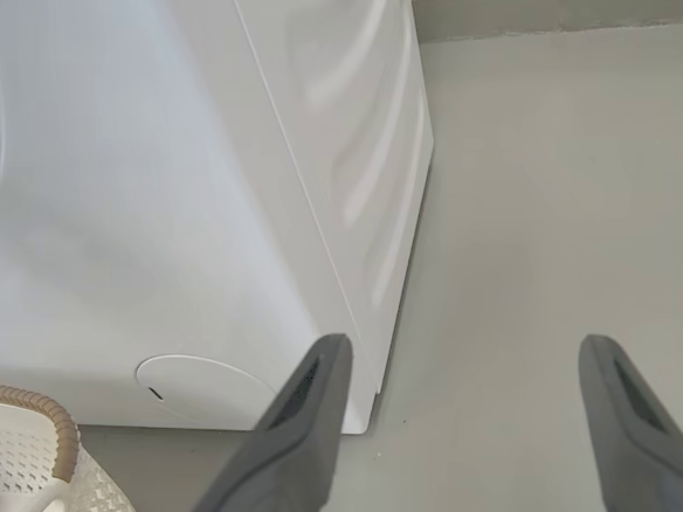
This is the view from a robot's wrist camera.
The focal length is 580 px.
Work out how far the washing machine seen at (191, 130) is from the camera's viewpoint. Reply in plain English.
0.260 meters from the camera.
How far is the point at (57, 6) from me, looking through this camera? Reply in plain English.
Around 0.233 meters.
The point at (20, 344) and the point at (6, 108): which one is nearer to the camera? Reply in plain English.
The point at (6, 108), by the look of it.
